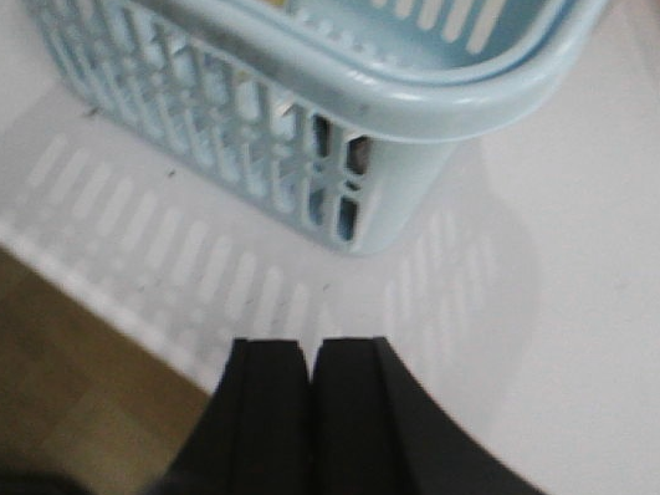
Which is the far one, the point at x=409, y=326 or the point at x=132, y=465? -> point at x=132, y=465
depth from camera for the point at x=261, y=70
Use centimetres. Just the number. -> 20.7
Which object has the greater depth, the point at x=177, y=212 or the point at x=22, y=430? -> point at x=22, y=430
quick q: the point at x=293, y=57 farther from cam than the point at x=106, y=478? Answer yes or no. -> No
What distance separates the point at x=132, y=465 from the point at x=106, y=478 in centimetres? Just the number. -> 4.5
